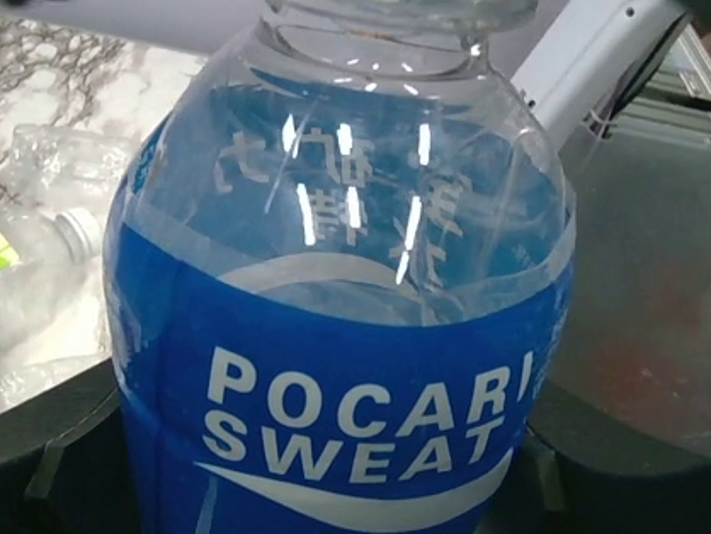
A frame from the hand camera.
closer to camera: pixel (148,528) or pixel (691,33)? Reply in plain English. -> Pixel (148,528) is nearer the lens.
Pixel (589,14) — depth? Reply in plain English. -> 42.4cm, roughly.
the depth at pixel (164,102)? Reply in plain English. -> Estimated at 66.8cm.
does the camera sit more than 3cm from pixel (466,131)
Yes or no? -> Yes.
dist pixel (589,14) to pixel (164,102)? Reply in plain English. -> I get 42.4cm.
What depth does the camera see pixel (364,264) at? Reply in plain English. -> 6.4cm or so.
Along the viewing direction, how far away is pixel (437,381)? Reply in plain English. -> The depth is 6.6cm.
